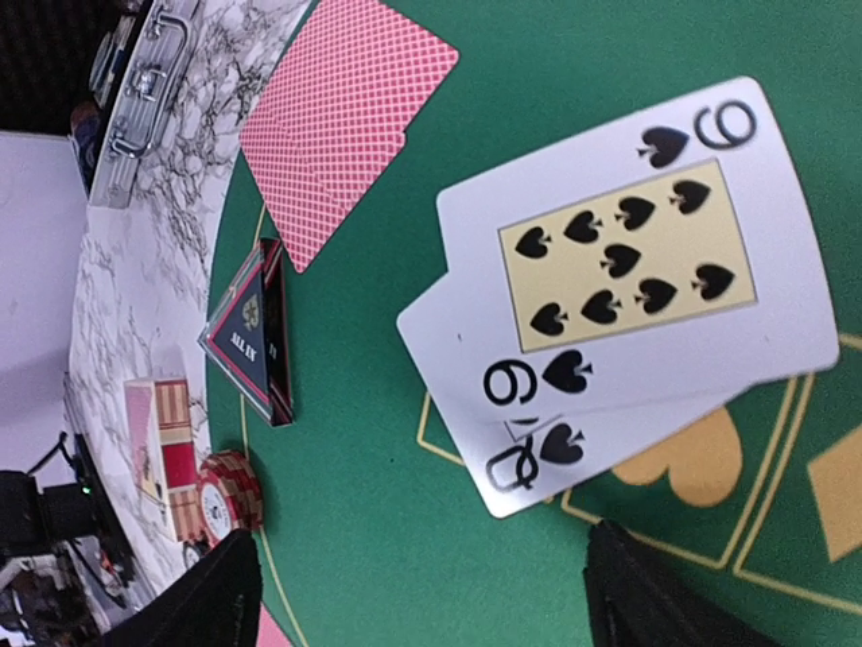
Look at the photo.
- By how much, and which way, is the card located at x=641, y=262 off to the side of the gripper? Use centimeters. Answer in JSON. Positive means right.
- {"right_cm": 4.7}
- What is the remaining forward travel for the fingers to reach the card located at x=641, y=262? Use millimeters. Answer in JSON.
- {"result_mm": 27}
